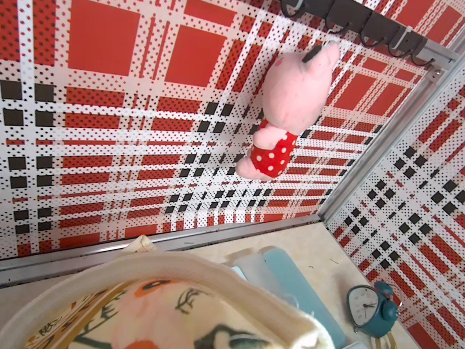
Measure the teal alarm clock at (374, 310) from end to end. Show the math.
True size ≈ 9.3 cm
Edge pixels: (349, 316), (397, 305)
Size in pixels = √((397 − 349)² + (316 − 305)²) = 49 px
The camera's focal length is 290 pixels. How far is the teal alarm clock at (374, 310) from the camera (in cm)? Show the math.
Distance from the camera = focal length × true size / size in pixels = 290 × 9.3 / 49 = 55.0 cm
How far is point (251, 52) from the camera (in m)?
0.414
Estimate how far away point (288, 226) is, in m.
0.801
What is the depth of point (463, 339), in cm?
64.7
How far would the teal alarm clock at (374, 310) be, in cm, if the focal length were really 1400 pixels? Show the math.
Distance from the camera = focal length × true size / size in pixels = 1400 × 9.3 / 49 = 265.7 cm
